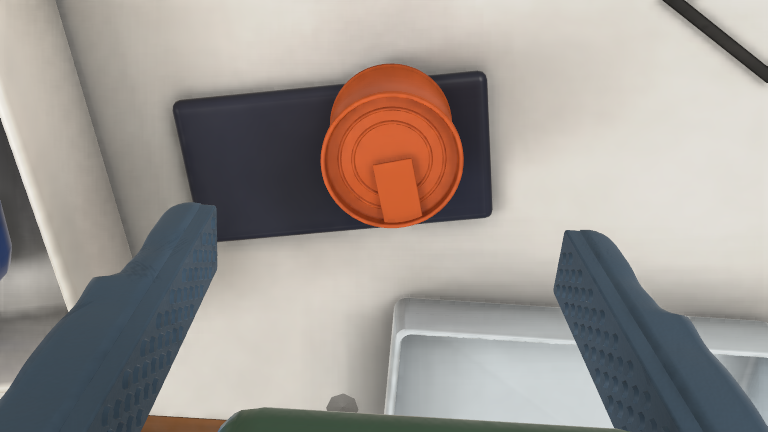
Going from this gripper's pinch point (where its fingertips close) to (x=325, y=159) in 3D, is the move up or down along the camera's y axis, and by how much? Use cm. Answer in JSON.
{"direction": "up", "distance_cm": 2.7}

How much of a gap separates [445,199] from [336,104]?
6.1cm

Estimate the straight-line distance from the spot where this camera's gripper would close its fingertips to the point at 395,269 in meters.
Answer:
0.160

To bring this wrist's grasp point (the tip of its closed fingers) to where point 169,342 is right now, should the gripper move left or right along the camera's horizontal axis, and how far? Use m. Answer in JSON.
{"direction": "left", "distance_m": 0.040}

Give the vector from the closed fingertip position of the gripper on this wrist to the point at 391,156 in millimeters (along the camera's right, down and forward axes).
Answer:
(1, -29, 80)

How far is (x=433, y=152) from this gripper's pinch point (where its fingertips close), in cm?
8.7

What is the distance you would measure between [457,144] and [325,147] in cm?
4.5

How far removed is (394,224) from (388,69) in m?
0.063

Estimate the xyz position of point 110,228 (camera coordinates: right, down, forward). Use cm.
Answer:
(-11.6, 0.5, 30.2)

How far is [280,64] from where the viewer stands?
0.952 ft

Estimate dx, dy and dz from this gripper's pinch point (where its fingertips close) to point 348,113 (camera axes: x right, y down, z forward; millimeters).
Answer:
(-13, -43, 74)

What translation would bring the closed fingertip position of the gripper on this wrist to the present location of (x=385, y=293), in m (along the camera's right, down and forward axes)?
(0.000, 0.028, 0.164)

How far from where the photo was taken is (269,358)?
1.138 feet

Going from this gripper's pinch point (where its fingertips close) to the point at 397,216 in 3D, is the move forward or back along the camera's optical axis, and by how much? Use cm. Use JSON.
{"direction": "forward", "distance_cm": 8.7}

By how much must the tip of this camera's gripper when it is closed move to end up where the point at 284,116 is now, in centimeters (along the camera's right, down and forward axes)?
(-4.2, -4.9, 12.2)

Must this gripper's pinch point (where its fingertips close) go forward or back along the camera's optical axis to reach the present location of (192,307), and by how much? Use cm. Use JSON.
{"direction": "back", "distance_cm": 2.4}

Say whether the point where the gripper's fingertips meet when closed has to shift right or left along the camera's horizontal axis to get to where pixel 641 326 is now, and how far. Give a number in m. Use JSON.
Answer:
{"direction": "right", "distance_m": 0.044}

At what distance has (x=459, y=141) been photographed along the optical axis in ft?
0.796

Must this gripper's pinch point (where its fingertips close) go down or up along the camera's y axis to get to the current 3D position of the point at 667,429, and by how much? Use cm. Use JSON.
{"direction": "down", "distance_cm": 2.4}

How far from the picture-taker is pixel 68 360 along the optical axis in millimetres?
104
